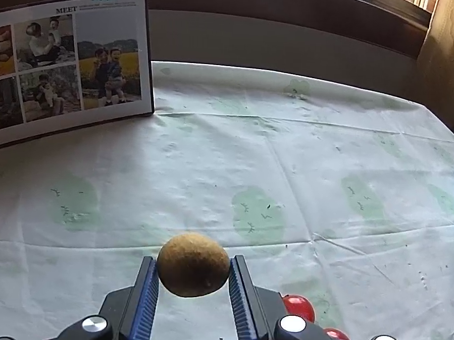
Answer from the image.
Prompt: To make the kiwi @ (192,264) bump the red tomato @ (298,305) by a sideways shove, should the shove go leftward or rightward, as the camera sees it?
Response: rightward

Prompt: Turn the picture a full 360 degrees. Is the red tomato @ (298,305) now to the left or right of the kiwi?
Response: right

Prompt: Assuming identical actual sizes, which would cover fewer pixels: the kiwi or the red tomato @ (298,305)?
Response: the red tomato

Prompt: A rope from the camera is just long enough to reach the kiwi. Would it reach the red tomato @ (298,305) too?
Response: no

